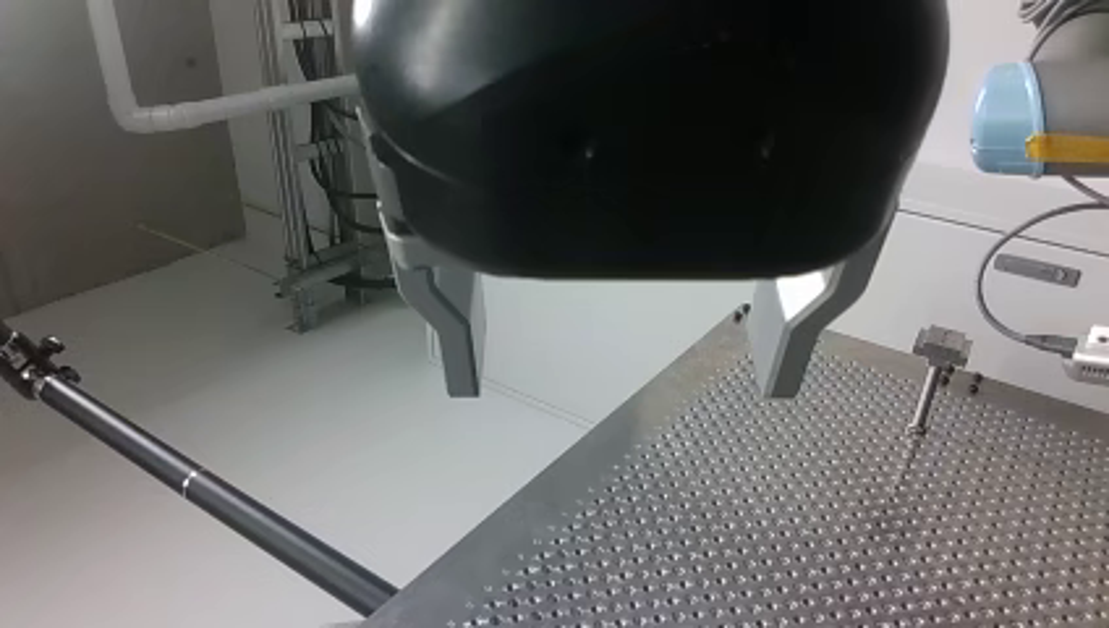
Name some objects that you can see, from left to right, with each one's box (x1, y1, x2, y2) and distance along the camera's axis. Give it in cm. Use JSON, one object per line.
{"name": "black metal pole", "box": [34, 374, 398, 618], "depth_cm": 61.5}
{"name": "white pipe", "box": [86, 0, 358, 133], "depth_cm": 188.2}
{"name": "metal cable rack", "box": [256, 0, 390, 332], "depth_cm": 241.1}
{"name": "small metal post", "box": [908, 327, 973, 437], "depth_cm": 70.3}

